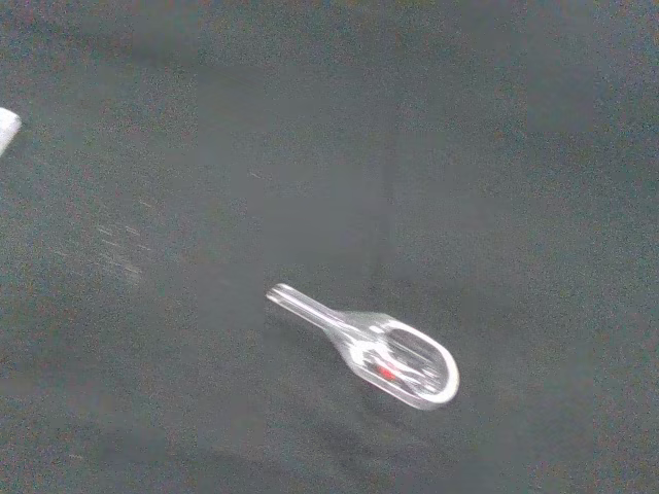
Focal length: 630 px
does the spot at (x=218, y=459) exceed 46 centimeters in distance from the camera No
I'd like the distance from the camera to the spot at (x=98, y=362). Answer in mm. 314 millimeters
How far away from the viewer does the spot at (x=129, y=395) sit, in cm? 30.6 centimeters
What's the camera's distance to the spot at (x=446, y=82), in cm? 52.2 centimeters
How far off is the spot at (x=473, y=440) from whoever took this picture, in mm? 325 millimeters
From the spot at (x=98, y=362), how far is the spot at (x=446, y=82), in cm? 35.4 centimeters
